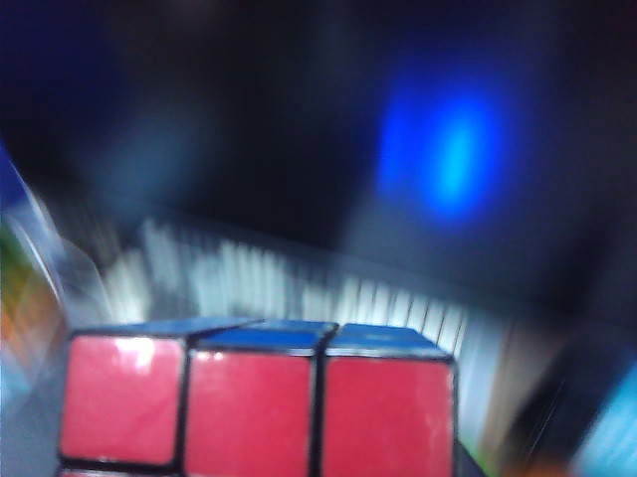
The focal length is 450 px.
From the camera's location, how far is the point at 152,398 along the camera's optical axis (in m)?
0.064

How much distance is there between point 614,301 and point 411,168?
0.589 ft

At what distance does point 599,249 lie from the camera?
0.309 meters

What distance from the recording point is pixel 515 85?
0.256 m

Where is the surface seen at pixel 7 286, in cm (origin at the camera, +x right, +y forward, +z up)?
(-36.8, 52.7, -5.8)

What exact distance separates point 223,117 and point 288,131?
0.170 feet

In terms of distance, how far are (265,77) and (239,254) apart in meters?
0.371

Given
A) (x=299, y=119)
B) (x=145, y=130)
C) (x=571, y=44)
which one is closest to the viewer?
(x=571, y=44)

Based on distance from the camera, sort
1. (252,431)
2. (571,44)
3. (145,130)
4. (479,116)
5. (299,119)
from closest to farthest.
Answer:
(252,431)
(571,44)
(479,116)
(299,119)
(145,130)

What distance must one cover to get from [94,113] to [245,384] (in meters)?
0.386

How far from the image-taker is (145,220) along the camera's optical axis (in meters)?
0.456

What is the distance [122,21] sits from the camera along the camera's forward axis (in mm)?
312

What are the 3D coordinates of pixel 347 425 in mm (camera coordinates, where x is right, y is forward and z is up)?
(3, 62, -26)

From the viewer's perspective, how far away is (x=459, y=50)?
25.3cm

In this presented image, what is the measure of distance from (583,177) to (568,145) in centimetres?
2.5

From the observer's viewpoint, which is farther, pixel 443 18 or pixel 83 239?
pixel 83 239

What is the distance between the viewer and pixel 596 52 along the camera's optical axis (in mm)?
231

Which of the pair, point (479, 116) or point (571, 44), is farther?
point (479, 116)

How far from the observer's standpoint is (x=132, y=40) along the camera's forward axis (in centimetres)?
31.9

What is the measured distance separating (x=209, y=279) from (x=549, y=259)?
1.452 ft

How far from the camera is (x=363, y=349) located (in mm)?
64

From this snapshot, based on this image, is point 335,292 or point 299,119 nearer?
point 299,119

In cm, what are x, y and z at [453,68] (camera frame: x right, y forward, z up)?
(7.4, 26.0, 9.7)
